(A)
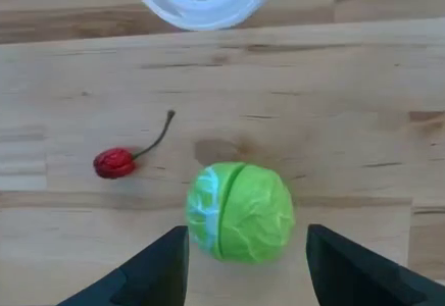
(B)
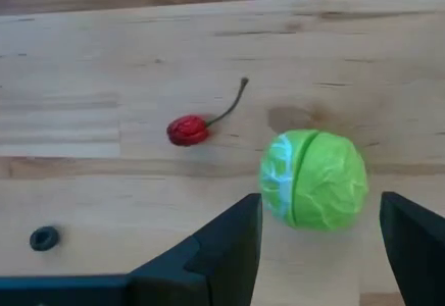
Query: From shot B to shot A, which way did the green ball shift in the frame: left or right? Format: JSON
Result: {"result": "left"}
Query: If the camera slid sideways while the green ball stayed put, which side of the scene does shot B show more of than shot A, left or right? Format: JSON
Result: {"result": "left"}
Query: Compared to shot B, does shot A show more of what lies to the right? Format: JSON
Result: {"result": "yes"}
